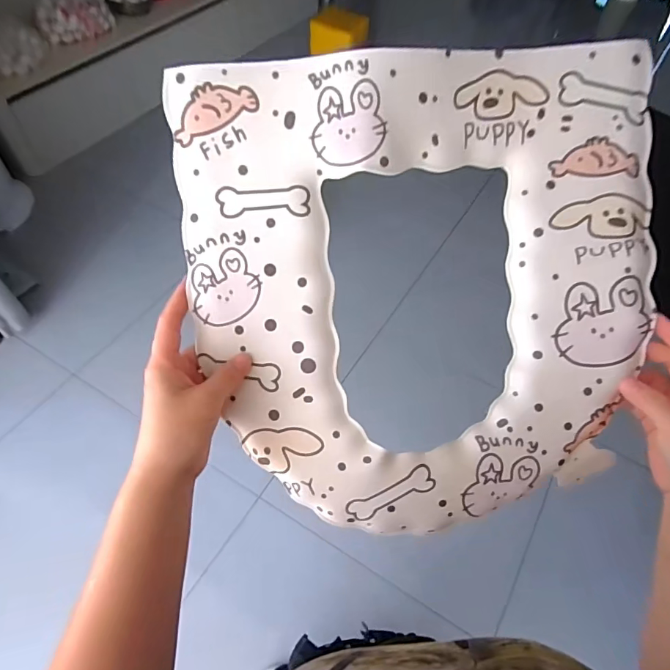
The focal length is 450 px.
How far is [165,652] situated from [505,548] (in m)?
1.300

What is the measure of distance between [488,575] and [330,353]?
129.1cm

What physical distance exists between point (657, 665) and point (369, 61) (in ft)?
1.652

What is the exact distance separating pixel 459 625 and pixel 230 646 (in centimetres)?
71.0

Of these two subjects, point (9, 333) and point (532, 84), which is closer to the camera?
point (532, 84)

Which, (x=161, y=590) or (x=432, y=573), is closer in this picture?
(x=161, y=590)

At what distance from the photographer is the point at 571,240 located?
37.5 centimetres

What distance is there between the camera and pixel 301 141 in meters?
0.364

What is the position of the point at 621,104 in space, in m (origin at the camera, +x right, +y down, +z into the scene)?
(0.236, -0.188, 0.370)

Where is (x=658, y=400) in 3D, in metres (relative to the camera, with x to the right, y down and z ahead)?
(0.260, 0.053, 0.342)

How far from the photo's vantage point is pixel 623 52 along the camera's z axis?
1.196ft

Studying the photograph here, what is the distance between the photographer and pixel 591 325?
14.60 inches

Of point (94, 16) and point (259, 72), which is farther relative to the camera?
point (94, 16)

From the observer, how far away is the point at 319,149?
36.2cm

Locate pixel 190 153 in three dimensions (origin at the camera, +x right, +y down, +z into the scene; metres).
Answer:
(-0.113, -0.141, 0.372)

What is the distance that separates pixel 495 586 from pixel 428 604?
22.3 cm

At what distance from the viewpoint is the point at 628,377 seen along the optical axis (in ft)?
1.231

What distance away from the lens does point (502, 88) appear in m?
0.371

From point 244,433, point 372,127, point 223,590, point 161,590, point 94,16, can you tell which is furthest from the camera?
point 94,16

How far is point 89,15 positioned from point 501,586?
2772 millimetres

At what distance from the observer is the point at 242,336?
0.386m

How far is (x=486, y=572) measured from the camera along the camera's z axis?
4.378 feet

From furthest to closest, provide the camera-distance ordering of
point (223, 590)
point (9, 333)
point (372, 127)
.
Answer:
point (9, 333), point (223, 590), point (372, 127)
